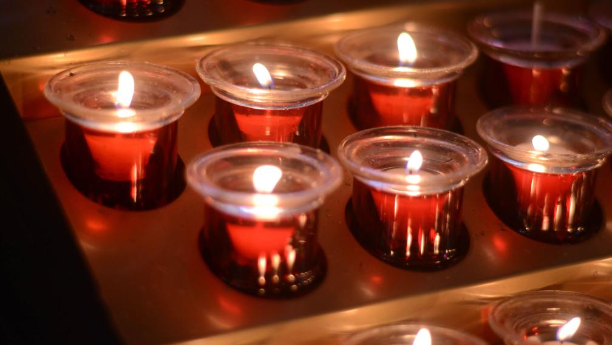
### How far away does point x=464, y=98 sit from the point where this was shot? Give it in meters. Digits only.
0.699

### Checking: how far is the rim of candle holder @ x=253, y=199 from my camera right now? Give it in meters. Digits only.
0.529

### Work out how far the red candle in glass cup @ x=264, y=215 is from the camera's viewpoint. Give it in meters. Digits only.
0.540

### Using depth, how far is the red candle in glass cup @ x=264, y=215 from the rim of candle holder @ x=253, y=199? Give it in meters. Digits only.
0.013

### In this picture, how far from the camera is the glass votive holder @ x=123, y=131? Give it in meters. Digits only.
0.566

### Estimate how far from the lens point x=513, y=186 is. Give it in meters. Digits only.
0.617

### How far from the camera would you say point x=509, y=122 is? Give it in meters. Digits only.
0.650

